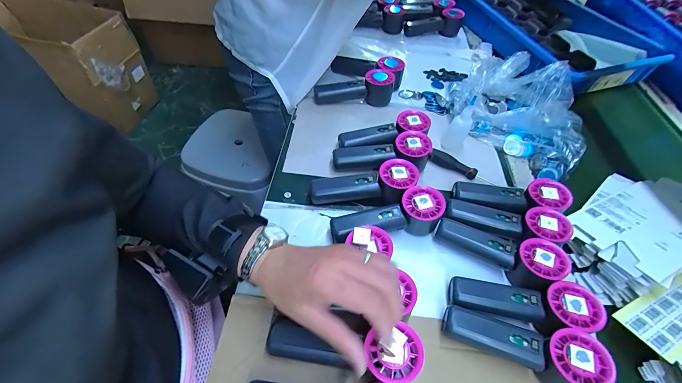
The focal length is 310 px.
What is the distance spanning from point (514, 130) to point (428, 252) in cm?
32.2

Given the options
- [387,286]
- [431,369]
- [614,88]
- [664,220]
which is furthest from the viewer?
[614,88]

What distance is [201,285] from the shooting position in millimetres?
308

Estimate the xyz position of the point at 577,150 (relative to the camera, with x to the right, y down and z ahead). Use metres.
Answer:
(0.433, -0.076, 0.564)

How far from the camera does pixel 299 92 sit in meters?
0.646

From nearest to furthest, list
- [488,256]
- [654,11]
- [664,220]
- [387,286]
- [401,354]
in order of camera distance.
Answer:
[387,286] → [401,354] → [488,256] → [664,220] → [654,11]

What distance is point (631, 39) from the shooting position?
84.4 cm

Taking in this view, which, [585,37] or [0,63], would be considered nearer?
[0,63]

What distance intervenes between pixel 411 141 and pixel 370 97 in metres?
0.168

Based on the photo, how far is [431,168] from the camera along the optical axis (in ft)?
1.765

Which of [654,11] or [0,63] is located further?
[654,11]

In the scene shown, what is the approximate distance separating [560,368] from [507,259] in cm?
12.7

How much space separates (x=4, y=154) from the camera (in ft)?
0.519

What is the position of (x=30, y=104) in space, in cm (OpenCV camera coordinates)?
(-17.4, -4.9, 17.2)

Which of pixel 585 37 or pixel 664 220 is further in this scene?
pixel 585 37

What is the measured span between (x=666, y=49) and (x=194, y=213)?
1177mm

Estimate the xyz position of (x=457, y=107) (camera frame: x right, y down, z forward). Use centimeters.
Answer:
(22.7, -16.4, 60.1)

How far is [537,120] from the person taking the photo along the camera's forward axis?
0.582 meters

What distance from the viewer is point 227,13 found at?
54.2 centimetres

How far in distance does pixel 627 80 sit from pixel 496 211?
2.196ft

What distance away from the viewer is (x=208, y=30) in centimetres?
176.4

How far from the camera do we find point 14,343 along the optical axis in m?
0.151

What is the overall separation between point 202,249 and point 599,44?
45.30 inches
